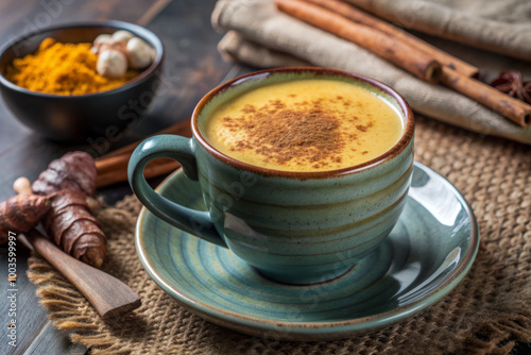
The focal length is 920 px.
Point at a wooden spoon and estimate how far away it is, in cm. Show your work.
Pixel: (88, 280)
Edges: (24, 234), (132, 309)
Span in the image = √((132 - 24)² + (309 - 234)²) = 131 px
Real span ≈ 5.9 cm
Depth = focal length · real span / span in the image = 920 · 5.9 / 131 = 41.4 cm
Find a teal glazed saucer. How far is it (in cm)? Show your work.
Pixel: (330, 303)
Edges: (155, 281), (474, 258)
Span in the image = √((474 - 155)² + (281 - 258)²) = 320 px
Real span ≈ 14.0 cm
Depth = focal length · real span / span in the image = 920 · 14.0 / 320 = 40.2 cm
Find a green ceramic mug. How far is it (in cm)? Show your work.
Pixel: (284, 200)
Edges: (129, 176), (403, 204)
Span in the image = √((403 - 129)² + (204 - 176)²) = 275 px
Real span ≈ 11.5 cm
Depth = focal length · real span / span in the image = 920 · 11.5 / 275 = 38.5 cm
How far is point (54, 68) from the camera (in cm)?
54.3
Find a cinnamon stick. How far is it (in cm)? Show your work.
Pixel: (122, 156)
Edges: (96, 180), (191, 135)
Span in the image = √((191 - 96)² + (180 - 135)²) = 105 px
Real span ≈ 5.7 cm
Depth = focal length · real span / span in the image = 920 · 5.7 / 105 = 49.9 cm
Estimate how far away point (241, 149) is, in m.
0.40
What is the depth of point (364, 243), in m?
0.39
